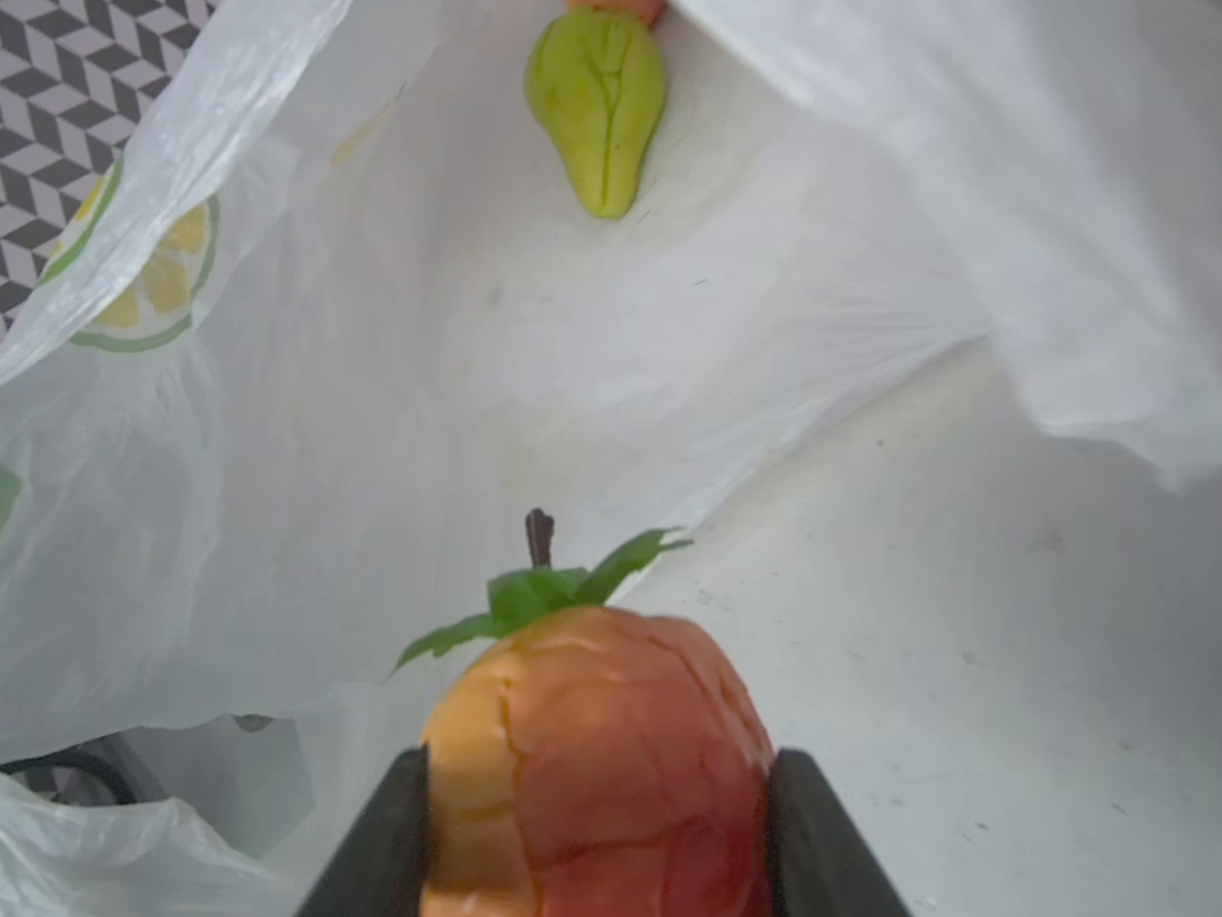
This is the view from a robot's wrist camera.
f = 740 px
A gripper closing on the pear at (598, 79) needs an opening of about 5.7 cm.
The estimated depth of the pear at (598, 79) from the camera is 32.1 cm.
